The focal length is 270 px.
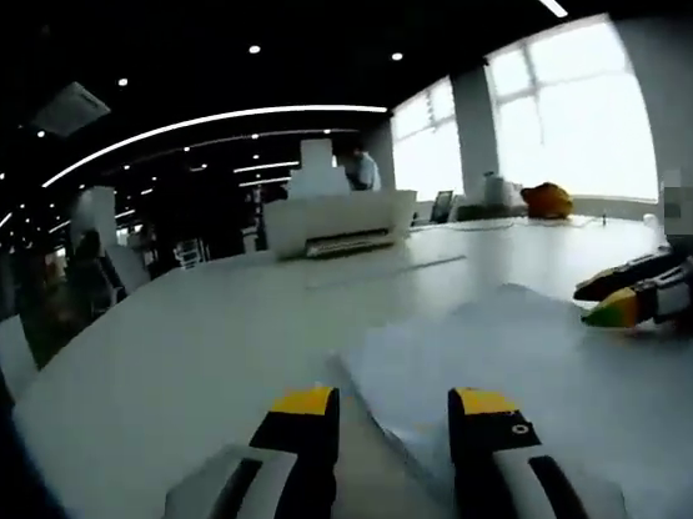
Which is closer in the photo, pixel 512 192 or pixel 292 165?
pixel 512 192

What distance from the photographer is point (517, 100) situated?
6.282ft

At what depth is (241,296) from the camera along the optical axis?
1.266 ft

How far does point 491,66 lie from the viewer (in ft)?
6.765

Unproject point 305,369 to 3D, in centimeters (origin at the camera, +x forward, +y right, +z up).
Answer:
(17.7, -3.2, -7.8)

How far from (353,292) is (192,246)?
69.7cm

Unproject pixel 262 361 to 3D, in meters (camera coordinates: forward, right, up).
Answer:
(0.193, -0.069, -0.080)

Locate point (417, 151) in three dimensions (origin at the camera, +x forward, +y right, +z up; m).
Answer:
(3.748, 1.056, 1.691)

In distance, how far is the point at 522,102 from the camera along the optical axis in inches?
73.75

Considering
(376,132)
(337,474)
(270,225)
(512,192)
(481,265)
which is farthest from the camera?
(376,132)

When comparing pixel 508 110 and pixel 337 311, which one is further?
pixel 508 110

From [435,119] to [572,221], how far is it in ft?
9.607

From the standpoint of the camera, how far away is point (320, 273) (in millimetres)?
469

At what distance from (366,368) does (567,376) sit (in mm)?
133

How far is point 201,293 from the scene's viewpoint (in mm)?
426

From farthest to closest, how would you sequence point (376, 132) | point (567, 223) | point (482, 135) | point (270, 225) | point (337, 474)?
point (376, 132) > point (482, 135) > point (567, 223) > point (270, 225) > point (337, 474)

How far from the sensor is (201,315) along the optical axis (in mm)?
315

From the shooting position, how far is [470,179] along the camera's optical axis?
2790mm

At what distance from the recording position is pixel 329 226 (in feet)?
2.294

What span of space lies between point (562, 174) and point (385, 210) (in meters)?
2.142

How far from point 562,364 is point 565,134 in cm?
257.1

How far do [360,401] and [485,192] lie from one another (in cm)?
242.1

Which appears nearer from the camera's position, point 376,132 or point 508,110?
point 508,110
